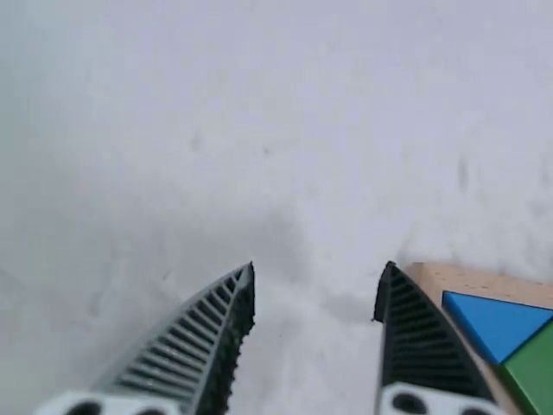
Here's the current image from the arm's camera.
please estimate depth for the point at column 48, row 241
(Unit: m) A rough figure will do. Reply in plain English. The z-distance from the camera to the point at column 48, row 241 is 0.15 meters.
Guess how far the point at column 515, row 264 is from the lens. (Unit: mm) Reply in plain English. The point at column 515, row 264 appears at a camera distance of 165 millimeters.
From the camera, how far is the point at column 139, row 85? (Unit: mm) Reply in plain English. The distance between the lens and the point at column 139, row 85 is 163 millimeters.
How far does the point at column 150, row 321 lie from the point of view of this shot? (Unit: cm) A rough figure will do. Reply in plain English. Relative to the camera, the point at column 150, row 321 sits at a depth of 15 centimeters.
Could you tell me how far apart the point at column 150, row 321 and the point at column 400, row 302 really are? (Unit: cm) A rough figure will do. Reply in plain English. The point at column 150, row 321 and the point at column 400, row 302 are 9 centimeters apart.
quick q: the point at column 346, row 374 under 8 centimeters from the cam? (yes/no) no
